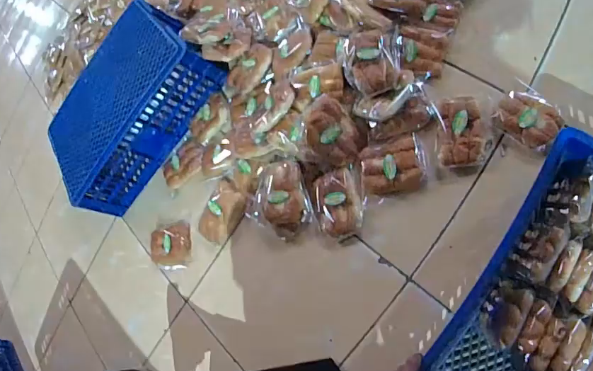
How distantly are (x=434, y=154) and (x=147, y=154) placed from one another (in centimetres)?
77.6

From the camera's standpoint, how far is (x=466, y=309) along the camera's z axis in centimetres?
58.7

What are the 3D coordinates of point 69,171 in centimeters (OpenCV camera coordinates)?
(-68.1, -3.8, 118.4)

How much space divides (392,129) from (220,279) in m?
0.539

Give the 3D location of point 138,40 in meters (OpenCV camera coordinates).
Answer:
(-0.432, -0.399, 1.097)

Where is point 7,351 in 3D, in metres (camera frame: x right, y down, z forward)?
(-1.244, 0.761, 1.503)

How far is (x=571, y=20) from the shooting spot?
73.8 cm

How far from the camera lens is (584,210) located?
558mm

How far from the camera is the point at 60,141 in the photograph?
4.064ft

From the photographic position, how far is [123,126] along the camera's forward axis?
3.594 ft

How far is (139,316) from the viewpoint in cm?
116.4

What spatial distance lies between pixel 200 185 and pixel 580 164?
87.3 centimetres

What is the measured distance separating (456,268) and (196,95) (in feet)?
2.608

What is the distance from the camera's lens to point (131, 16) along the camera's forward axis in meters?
1.177

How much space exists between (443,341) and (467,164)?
0.343m

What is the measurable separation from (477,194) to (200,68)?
74.7 cm

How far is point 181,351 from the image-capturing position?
1058 millimetres

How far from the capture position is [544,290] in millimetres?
574
